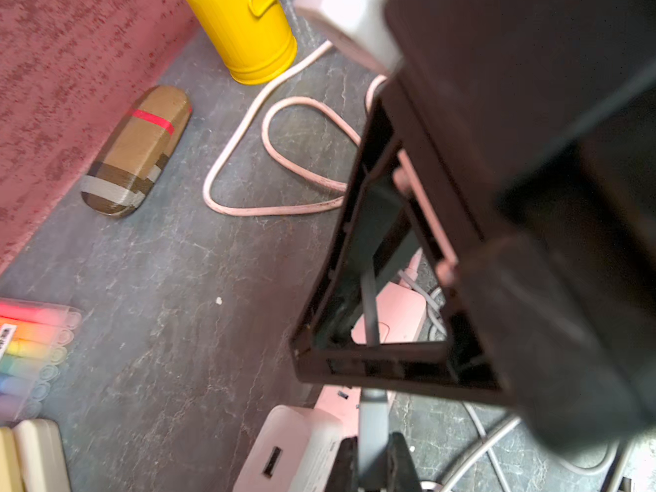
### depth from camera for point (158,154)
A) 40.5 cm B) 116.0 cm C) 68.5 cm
A) 40.5 cm

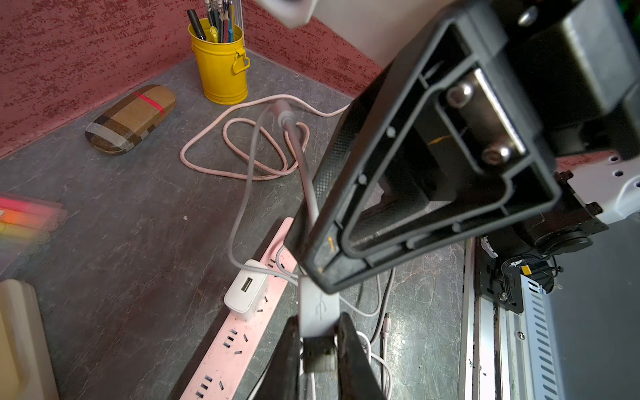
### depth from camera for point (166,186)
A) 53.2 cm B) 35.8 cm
B) 35.8 cm

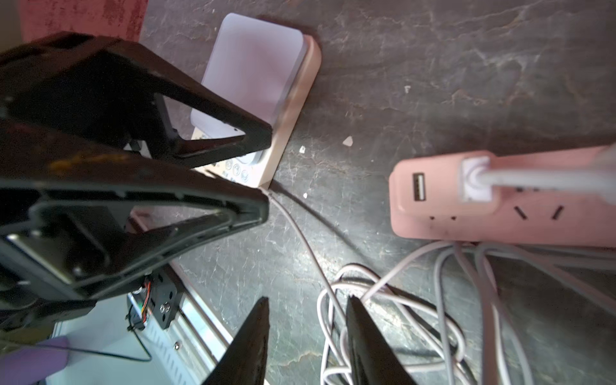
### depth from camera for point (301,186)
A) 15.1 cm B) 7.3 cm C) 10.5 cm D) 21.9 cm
D) 21.9 cm

